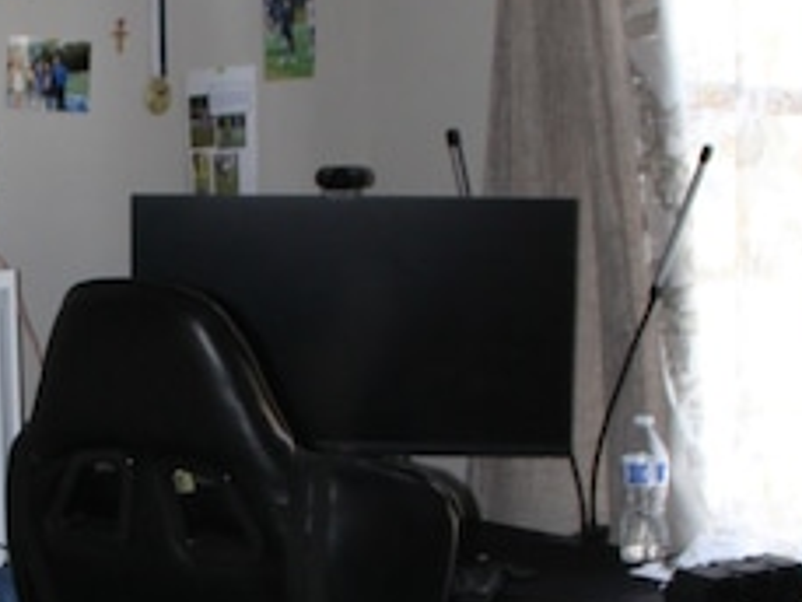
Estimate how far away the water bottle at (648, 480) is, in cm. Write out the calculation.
Edges: (645, 412), (644, 569)
Physical size ≈ 22.0 cm
Apparent size = √((645 - 644)² + (569 - 412)²) = 157 px
Focal length ≈ 2670 px
Distance = focal length · physical size / apparent size = 2670 · 22.0 / 157 = 374.1 cm
